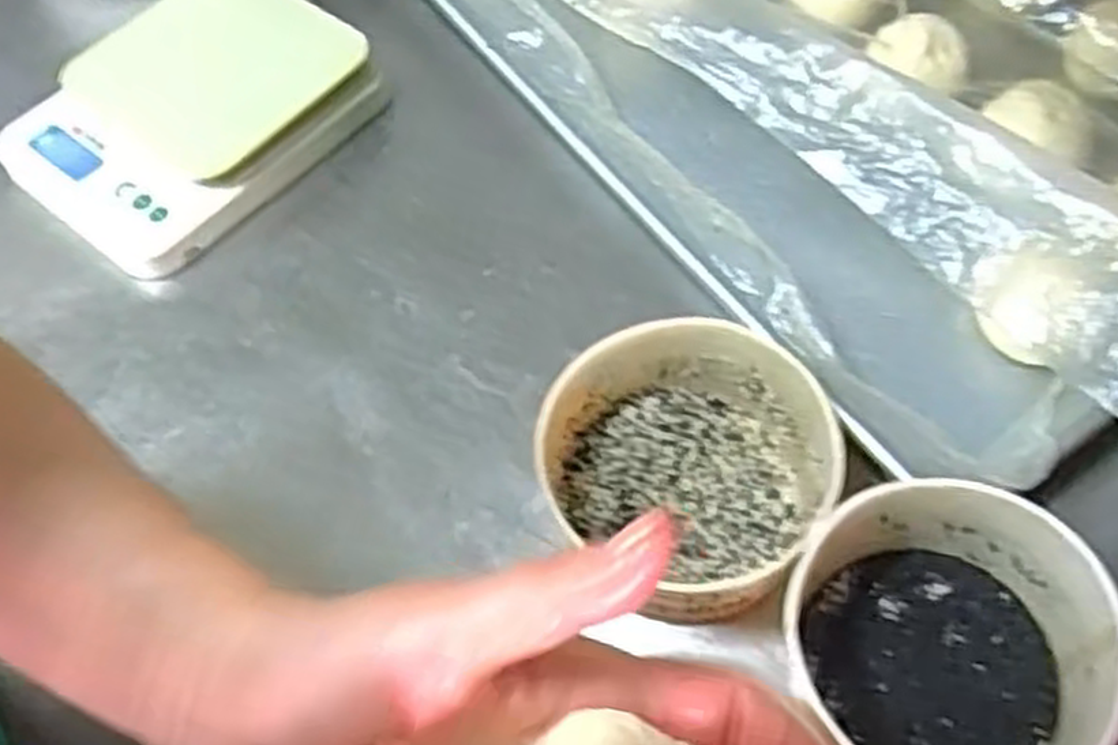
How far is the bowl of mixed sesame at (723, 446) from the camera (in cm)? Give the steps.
Edges: (536, 470), (847, 470)
Real size: about 14.3 cm
Apparent size = 847 - 536 = 311 px
Focal length: about 1080 px
Depth = focal length * real size / apparent size = 1080 * 14.3 / 311 = 49.7 cm
